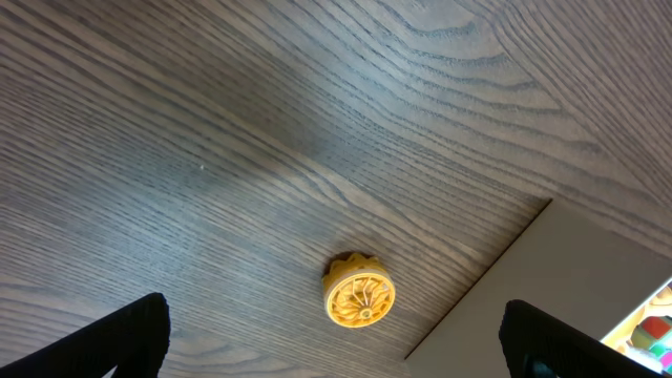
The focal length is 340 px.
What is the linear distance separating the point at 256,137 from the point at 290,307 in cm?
13.5

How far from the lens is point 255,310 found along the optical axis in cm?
25.7

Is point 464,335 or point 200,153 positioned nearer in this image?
point 200,153

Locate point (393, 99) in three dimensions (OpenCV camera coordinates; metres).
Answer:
(0.034, -0.056, 0.211)

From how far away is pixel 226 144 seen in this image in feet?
0.667

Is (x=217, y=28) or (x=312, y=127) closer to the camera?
(x=217, y=28)

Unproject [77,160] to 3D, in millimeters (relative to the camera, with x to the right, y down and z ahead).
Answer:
(-147, -17, 191)

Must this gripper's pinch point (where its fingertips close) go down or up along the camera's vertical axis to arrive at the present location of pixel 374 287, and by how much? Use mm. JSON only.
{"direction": "down", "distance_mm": 34}

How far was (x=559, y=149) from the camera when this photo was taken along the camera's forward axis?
9.83 inches

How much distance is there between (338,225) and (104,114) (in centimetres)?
15.4

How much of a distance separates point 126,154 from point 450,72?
0.199m

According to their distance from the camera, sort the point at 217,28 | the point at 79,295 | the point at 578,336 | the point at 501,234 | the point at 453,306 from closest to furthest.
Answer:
1. the point at 578,336
2. the point at 217,28
3. the point at 79,295
4. the point at 501,234
5. the point at 453,306

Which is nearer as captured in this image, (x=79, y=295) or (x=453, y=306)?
(x=79, y=295)

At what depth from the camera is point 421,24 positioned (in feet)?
0.645

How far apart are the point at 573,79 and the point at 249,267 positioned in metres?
0.258

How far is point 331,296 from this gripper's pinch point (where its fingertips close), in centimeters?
14.5

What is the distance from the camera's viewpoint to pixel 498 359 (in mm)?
242

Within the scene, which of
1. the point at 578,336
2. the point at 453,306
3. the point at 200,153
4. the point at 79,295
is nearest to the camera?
the point at 578,336

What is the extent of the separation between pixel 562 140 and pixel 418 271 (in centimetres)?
14.4

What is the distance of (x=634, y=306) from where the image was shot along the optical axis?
19.3 cm

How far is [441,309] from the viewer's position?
0.964 ft

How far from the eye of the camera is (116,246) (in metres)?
0.216

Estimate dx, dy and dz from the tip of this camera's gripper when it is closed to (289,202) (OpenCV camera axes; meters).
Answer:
(-0.031, -0.026, 0.131)

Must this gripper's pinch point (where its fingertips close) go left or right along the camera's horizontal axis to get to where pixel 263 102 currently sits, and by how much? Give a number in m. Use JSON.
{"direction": "left", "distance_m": 0.042}

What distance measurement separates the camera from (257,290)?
0.820ft

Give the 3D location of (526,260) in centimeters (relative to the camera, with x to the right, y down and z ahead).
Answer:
(14.6, 5.5, 26.1)

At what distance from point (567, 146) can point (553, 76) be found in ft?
0.185
